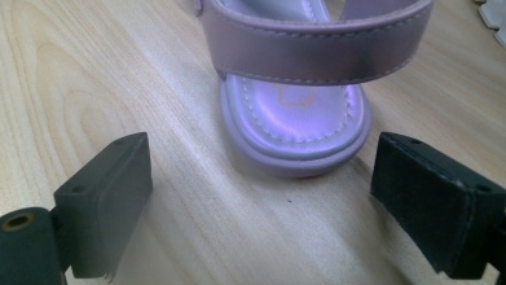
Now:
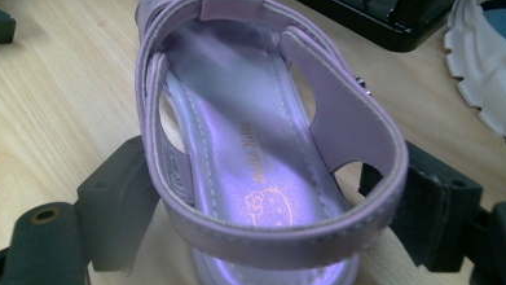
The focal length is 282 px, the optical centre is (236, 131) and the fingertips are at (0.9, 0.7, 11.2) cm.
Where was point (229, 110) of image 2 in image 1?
[260, 8]
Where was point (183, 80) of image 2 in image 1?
out of view
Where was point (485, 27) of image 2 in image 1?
out of view
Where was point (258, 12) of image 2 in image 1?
out of view
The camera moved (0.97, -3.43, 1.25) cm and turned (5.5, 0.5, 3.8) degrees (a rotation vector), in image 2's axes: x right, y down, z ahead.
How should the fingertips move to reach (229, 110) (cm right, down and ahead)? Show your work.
Match in image 1: (260, 8)
Lens distortion: small
With the camera's turn undone = (260, 8) rotated by (-5.5, -0.5, -3.8) degrees = (250, 38)
Shift in y = 38 - 110 = -72 px
Pixels from centre = 38 - 131 = -93 px
Depth = (focal length * move down - pixels from centre * move ahead) / shift = (282 * (-3.43) - (-93) * 1.25) / (-72) = (-967.26 - (-116.25)) / (-72) = -851.01 / (-72) = 11.8 cm
Right of the camera = (x - centre x) * depth / focal length = (229 - 236) * 11.8 / 282 = -0.3 cm
Down from the camera = (y - centre y) * depth / focal length = (110 - 131) * 11.8 / 282 = -0.9 cm
Offset = (right, down, depth) - fingertips = (-0.3, -0.9, 11.8) - (0.9, 0.7, 11.2) = (-1.2, -1.6, 0.6) cm
Between the fingers? maybe
